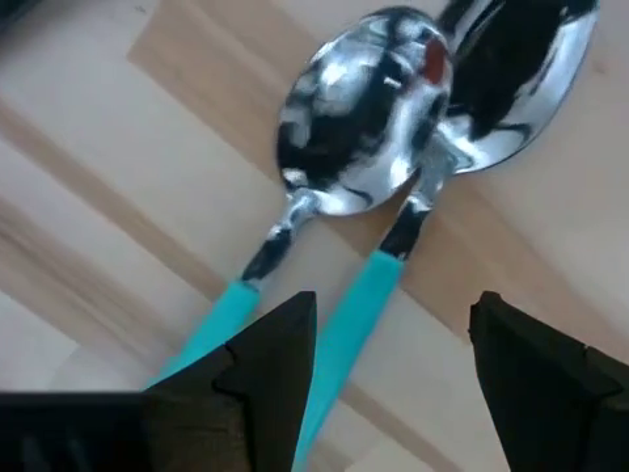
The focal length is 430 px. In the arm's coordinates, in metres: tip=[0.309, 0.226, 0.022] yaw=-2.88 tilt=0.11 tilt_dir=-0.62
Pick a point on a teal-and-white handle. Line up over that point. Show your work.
Teal-and-white handle: pixel (341, 340)
Spot straight below the gripper: (394, 289)
Gap right in the picture ≈ -0.015 m
Gap up in the picture ≈ -0.015 m
Picture right, in the arm's axes = (cos(yaw), sin(yaw)) = (cos(-2.88), sin(-2.88)) = (-0.966, -0.259)
Picture up, in the arm's axes = (-sin(yaw), cos(yaw)) = (0.259, -0.966)
Move = gap right × picture right + gap up × picture up = -0.015 × (-0.966, -0.259) + (-0.015) × (0.259, -0.966) = (0.011, 0.018) m
New position = tip + move = (0.309, 0.226) + (0.011, 0.018) = (0.320, 0.244) m
Distance to move = √(0.011² + 0.018²) = 0.021 m
Already lined up (within 0.02 m)? 0.021 ≥ 0.02, so no
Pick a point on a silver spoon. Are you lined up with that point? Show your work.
Silver spoon: pixel (364, 106)
Spot straight below the gripper: (394, 289)
Gap right in the picture ≈ -0.009 m
Gap up in the picture ≈ 0.050 m
Picture right, in the arm's axes = (cos(yaw), sin(yaw)) = (cos(-2.88), sin(-2.88)) = (-0.966, -0.259)
Picture up, in the arm's axes = (-sin(yaw), cos(yaw)) = (0.259, -0.966)
Move = gap right × picture right + gap up × picture up = -0.009 × (-0.966, -0.259) + 0.050 × (0.259, -0.966) = (0.022, -0.046) m
New position = tip + move = (0.309, 0.226) + (0.022, -0.046) = (0.331, 0.180) m
Distance to move = √(0.022² + (-0.046)²) = 0.051 m
Lined up (within 0.02 m)? 0.051 ≥ 0.02, so no
